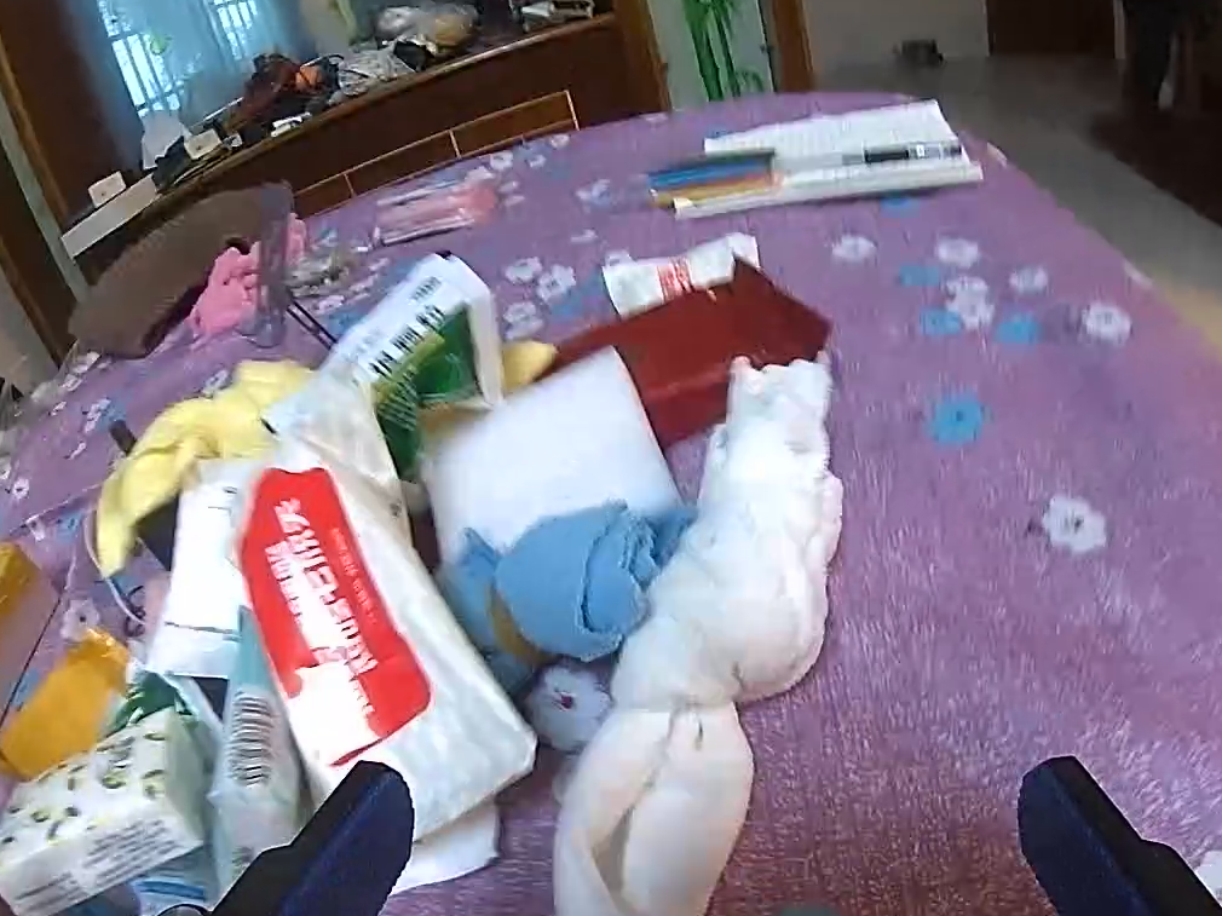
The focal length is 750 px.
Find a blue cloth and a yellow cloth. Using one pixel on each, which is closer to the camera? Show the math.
Blue cloth: at (575, 579), depth: about 18.2 cm
Yellow cloth: at (219, 426), depth: about 21.4 cm
Compare the depths: 18.2 < 21.4
Answer: blue cloth
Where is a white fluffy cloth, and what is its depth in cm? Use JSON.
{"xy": [656, 796], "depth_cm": 15.8}
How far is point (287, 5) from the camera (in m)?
0.956
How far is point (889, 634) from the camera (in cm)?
19.4
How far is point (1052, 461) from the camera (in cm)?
22.8
